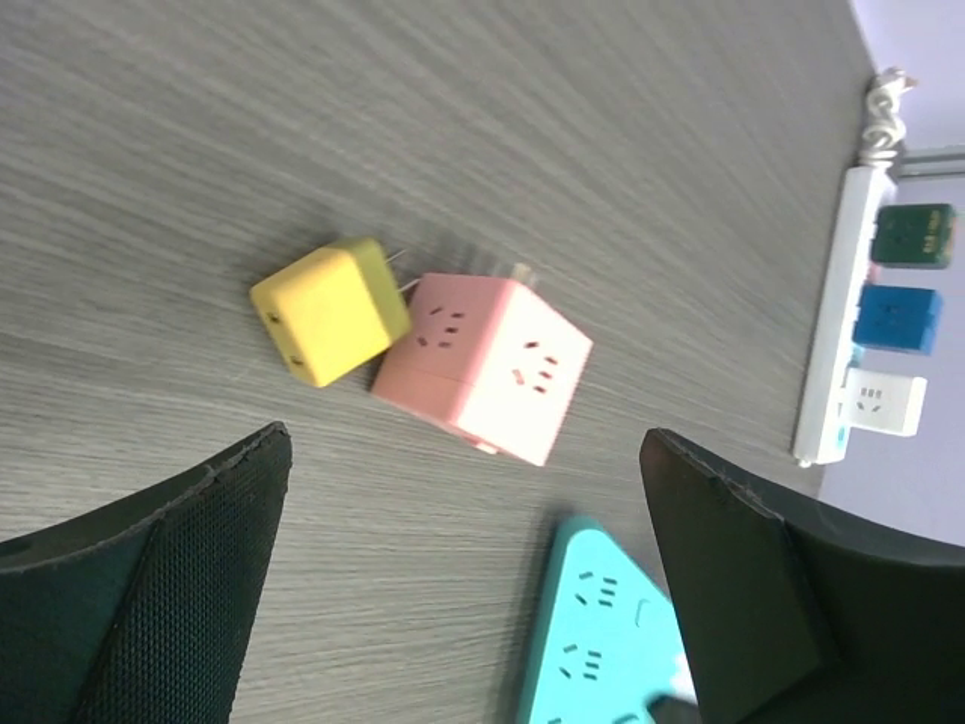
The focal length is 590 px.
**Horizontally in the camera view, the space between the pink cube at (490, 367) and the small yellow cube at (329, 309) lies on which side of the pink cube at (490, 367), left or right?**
left

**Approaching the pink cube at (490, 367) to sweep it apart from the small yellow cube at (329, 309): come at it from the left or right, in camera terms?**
left

